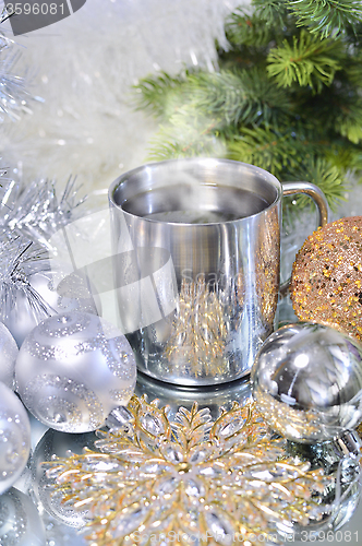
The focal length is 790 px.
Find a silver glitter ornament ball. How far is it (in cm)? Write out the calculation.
Location: (74, 371)
Edge pixels: (27, 407), (122, 334)
Size in the image = sqrt((122 - 27)^2 + (407 - 334)^2) = 120 px
Real size ≈ 5.1 cm
Distance = focal length * real size / size in the image = 790 * 5.1 / 120 = 33.6 cm
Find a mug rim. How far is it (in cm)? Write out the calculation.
Location: (202, 162)
Edge pixels: (108, 190), (280, 186)
Size in the image = sqrt((280 - 108)^2 + (190 - 186)^2) = 172 px
Real size ≈ 8.3 cm
Distance = focal length * real size / size in the image = 790 * 8.3 / 172 = 38.1 cm
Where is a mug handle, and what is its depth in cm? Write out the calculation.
Location: (318, 203)
Edge pixels: (284, 295), (311, 184)
Size in the image = sqrt((311 - 284)^2 + (295 - 184)^2) = 114 px
Real size ≈ 5.8 cm
Distance = focal length * real size / size in the image = 790 * 5.8 / 114 = 40.2 cm
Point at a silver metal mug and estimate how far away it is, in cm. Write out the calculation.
Location: (198, 265)
Edge pixels: (185, 383), (209, 158)
Size in the image = sqrt((209 - 185)^2 + (383 - 158)^2) = 226 px
Real size ≈ 10.3 cm
Distance = focal length * real size / size in the image = 790 * 10.3 / 226 = 36.0 cm
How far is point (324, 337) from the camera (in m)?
0.33
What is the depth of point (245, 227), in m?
0.35
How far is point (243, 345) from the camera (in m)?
0.37
